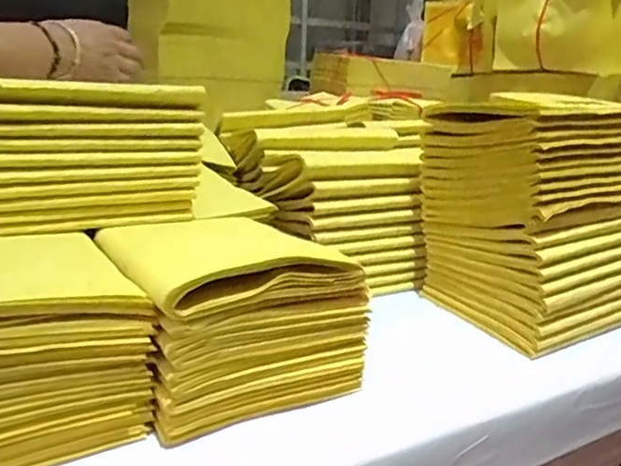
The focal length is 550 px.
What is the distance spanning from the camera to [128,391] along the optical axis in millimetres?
263

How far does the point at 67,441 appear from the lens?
10.05 inches

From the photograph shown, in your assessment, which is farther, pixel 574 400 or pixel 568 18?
pixel 568 18

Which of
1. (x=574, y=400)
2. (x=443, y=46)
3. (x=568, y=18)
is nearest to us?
(x=574, y=400)

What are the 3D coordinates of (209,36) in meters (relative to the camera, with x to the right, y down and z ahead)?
(-0.164, -0.321, 0.912)

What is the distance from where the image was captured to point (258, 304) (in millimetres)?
273

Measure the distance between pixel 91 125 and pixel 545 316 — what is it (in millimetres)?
321

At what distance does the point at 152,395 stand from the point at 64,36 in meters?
0.57

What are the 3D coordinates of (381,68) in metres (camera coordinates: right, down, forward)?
(0.134, -0.310, 1.036)

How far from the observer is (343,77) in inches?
42.50

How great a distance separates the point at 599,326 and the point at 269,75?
0.86 m

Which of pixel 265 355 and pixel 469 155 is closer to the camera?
pixel 265 355

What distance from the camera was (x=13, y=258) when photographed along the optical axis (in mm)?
363

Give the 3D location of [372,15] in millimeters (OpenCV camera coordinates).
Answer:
(310, -1079, 2718)

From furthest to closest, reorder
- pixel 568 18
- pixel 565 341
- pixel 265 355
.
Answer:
pixel 568 18 → pixel 565 341 → pixel 265 355

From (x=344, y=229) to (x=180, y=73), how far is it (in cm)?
59.5

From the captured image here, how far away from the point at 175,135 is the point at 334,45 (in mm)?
2450

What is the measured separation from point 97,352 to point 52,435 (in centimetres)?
4.2

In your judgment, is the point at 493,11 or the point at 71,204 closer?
the point at 71,204

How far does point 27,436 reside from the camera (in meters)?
0.24

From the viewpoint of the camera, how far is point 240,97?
42.23 inches

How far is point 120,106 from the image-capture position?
14.49 inches

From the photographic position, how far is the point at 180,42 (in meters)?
0.90
